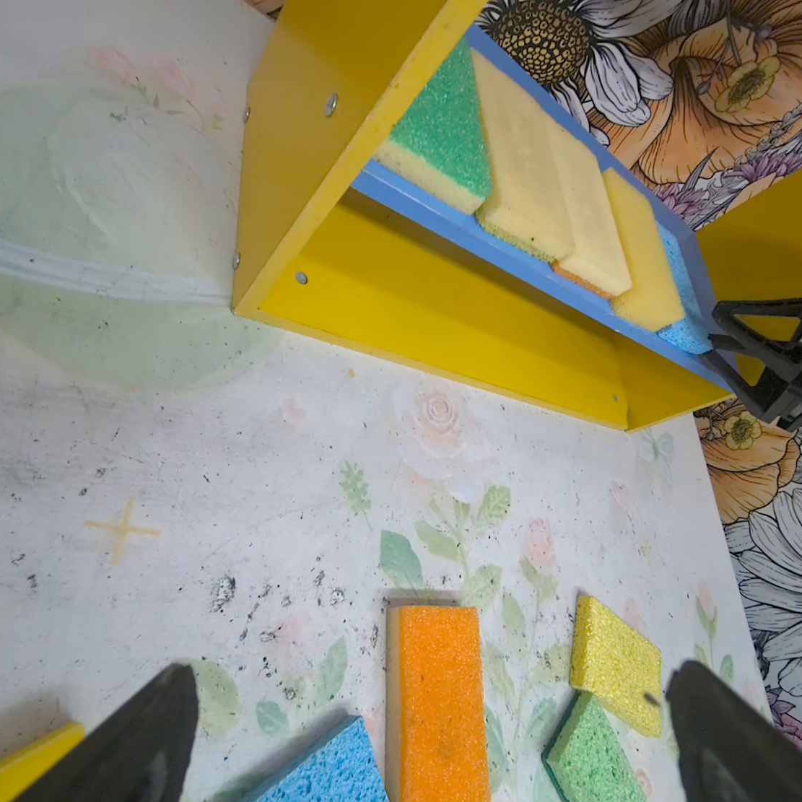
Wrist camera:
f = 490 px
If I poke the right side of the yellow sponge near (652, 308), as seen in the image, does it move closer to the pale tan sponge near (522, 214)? yes
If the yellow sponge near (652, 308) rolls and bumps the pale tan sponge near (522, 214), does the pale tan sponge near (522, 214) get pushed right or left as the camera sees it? left
